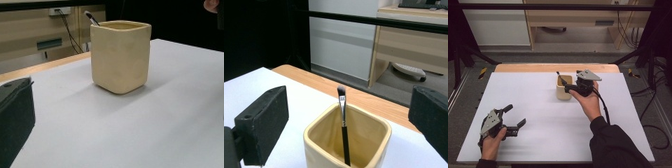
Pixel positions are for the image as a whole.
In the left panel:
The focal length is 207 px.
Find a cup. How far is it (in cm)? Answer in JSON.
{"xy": [120, 56], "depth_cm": 31.2}
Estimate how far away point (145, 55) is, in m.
0.34
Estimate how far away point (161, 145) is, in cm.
23.4
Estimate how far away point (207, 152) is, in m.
0.22
